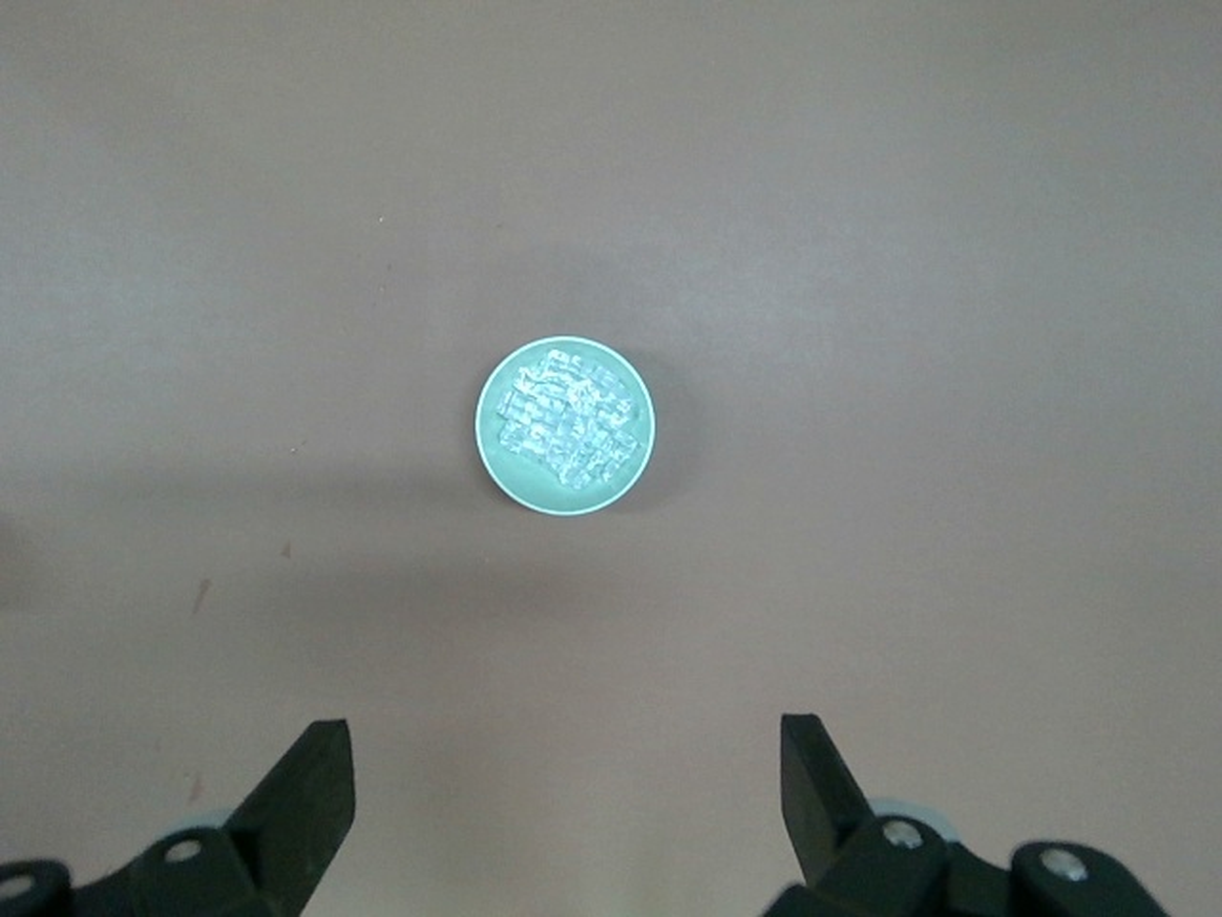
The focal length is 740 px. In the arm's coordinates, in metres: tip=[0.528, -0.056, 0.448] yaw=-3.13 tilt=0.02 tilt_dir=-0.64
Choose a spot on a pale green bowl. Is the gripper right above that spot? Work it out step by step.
Pale green bowl: at (520, 476)
Spot straight below the gripper: (604, 482)
Error right in the image ~ -0.066 m
Error up in the image ~ 0.005 m
Image right, in the arm's axes = (cos(yaw), sin(yaw)) = (cos(-3.13), sin(-3.13)) = (-1.000, -0.012)
Image up, in the arm's axes = (-sin(yaw), cos(yaw)) = (0.012, -1.000)
Move = error right * image right + error up * image up = -0.066 * (-1.000, -0.012) + 0.005 * (0.012, -1.000) = (0.066, -0.004) m
Goal = tip + move = (0.528, -0.056) + (0.066, -0.004) = (0.594, -0.060) m
Length of the move = sqrt(0.066**2 + (-0.004)**2) = 0.066 m
Lined up (within 0.02 m)? 0.066 >= 0.02, so no
